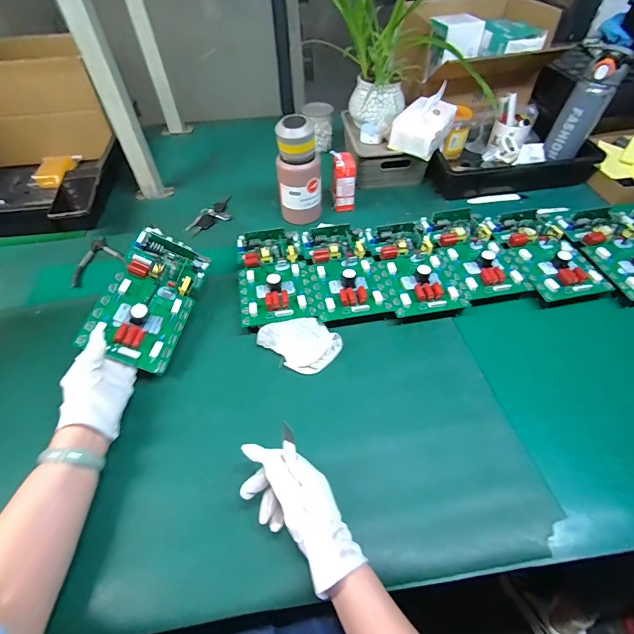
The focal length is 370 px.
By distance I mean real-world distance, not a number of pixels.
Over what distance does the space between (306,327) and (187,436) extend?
0.780 ft

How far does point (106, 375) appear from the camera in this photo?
0.488 meters

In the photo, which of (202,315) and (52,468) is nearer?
(52,468)

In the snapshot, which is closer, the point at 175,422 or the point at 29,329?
the point at 175,422

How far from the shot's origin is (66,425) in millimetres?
437

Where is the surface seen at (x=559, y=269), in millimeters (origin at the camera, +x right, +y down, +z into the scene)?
(416, -81, 631)

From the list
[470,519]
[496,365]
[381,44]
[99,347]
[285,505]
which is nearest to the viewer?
[285,505]

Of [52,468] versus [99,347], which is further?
[99,347]

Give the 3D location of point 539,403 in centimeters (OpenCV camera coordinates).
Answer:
(32.7, 12.8, 54.2)

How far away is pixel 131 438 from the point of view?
0.501 m

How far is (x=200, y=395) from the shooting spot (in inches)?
22.15

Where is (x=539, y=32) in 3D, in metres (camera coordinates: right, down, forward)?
(0.524, -0.671, 0.861)

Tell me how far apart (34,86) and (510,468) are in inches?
47.78

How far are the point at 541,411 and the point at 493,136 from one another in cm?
70.5

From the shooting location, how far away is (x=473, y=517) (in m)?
0.442

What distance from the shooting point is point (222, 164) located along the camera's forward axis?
965 millimetres

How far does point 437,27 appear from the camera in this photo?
0.896 meters

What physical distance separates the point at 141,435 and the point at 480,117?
1.024 m

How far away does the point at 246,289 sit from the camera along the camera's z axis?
0.641 metres

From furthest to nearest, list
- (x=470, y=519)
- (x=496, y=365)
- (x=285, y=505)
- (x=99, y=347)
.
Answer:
(x=496, y=365) > (x=99, y=347) > (x=470, y=519) > (x=285, y=505)

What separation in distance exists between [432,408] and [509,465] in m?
0.114

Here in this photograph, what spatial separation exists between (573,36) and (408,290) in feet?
3.427

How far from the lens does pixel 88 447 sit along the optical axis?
439mm
